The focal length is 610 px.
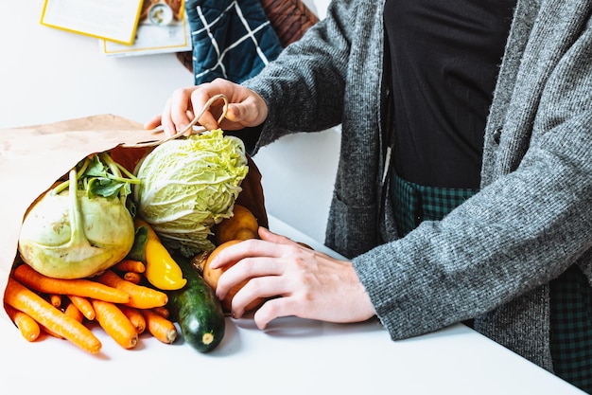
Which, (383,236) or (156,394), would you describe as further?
(383,236)

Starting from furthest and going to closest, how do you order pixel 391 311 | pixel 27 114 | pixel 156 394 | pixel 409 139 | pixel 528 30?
pixel 27 114
pixel 409 139
pixel 528 30
pixel 391 311
pixel 156 394

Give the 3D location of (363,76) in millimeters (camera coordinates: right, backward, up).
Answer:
(133, -1202, 239)

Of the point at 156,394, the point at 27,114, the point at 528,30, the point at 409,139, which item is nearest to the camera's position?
the point at 156,394

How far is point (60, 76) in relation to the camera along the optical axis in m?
1.51

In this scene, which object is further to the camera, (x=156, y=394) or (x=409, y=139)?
(x=409, y=139)

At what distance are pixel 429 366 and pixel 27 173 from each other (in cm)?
56

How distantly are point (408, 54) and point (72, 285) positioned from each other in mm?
698

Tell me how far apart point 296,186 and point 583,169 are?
103 centimetres

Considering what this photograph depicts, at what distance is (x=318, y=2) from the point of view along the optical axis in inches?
63.0

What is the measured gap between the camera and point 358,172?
1.22 metres

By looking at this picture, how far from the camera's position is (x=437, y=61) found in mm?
1057

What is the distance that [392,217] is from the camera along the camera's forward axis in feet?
4.01

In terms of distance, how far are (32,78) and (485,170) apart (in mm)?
1098

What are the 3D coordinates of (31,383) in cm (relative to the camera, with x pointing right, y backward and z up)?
(-29, -67, -20)

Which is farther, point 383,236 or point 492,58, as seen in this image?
point 383,236

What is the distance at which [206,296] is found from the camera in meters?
0.76

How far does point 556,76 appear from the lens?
82 cm

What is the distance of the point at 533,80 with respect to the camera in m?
0.86

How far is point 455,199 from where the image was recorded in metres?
1.08

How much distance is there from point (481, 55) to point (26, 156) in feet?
2.36

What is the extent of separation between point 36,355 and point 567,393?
620mm

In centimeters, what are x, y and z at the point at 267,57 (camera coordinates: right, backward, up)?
(-7, -153, 35)
